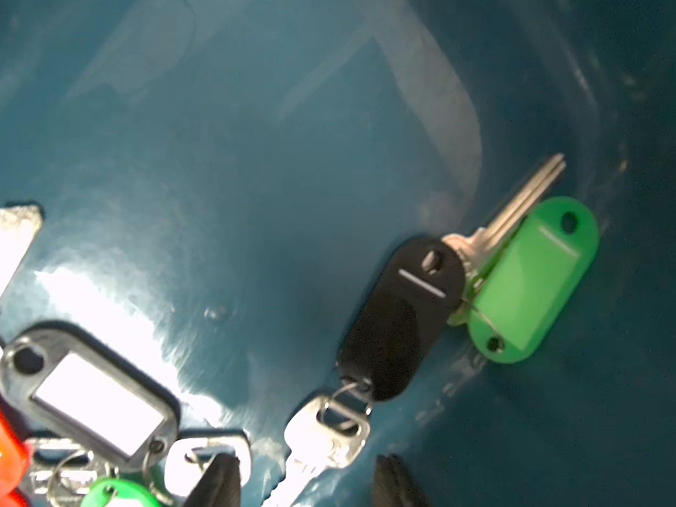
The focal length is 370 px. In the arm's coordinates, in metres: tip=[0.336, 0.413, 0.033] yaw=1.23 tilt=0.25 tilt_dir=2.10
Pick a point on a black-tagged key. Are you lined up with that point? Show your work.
Black-tagged key: pixel (399, 319)
Spot straight below the gripper: (297, 422)
Gap right in the picture ≈ 0.028 m
Gap up in the picture ≈ 0.031 m
Picture right, in the arm's axes = (cos(yaw), sin(yaw)) = (cos(1.23), sin(1.23)) = (0.334, 0.942)
Picture up, in the arm's axes = (-sin(yaw), cos(yaw)) = (-0.942, 0.334)
Move = gap right * picture right + gap up * picture up = 0.028 * (0.334, 0.942) + 0.031 * (-0.942, 0.334) = (-0.020, 0.037) m
New position = tip + move = (0.336, 0.413) + (-0.020, 0.037) = (0.316, 0.450) m
Distance to move = sqrt((-0.020)^2 + 0.037^2) = 0.042 m
Lined up (within 0.02 m)? 0.042 >= 0.02, so no
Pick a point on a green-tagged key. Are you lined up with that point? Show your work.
Green-tagged key: pixel (531, 279)
Spot straight below the gripper: (297, 422)
Gap right in the picture ≈ 0.066 m
Gap up in the picture ≈ 0.041 m
Picture right, in the arm's axes = (cos(yaw), sin(yaw)) = (cos(1.23), sin(1.23)) = (0.334, 0.942)
Picture up, in the arm's axes = (-sin(yaw), cos(yaw)) = (-0.942, 0.334)
Move = gap right * picture right + gap up * picture up = 0.066 * (0.334, 0.942) + 0.041 * (-0.942, 0.334) = (-0.017, 0.076) m
New position = tip + move = (0.336, 0.413) + (-0.017, 0.076) = (0.319, 0.489) m
Distance to move = sqrt((-0.017)^2 + 0.076^2) = 0.078 m
Lined up (within 0.02 m)? 0.078 >= 0.02, so no
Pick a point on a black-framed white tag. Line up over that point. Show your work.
Black-framed white tag: pixel (92, 399)
Spot straight below the gripper: (297, 422)
Gap right in the picture ≈ -0.054 m
Gap up in the picture ≈ 0.015 m
Picture right, in the arm's axes = (cos(yaw), sin(yaw)) = (cos(1.23), sin(1.23)) = (0.334, 0.942)
Picture up, in the arm's axes = (-sin(yaw), cos(yaw)) = (-0.942, 0.334)
Move = gap right * picture right + gap up * picture up = -0.054 * (0.334, 0.942) + 0.015 * (-0.942, 0.334) = (-0.032, -0.046) m
New position = tip + move = (0.336, 0.413) + (-0.032, -0.046) = (0.304, 0.367) m
Distance to move = sqrt((-0.032)^2 + (-0.046)^2) = 0.056 m
Lined up to begin with (within 0.02 m)? 0.056 >= 0.02, so no
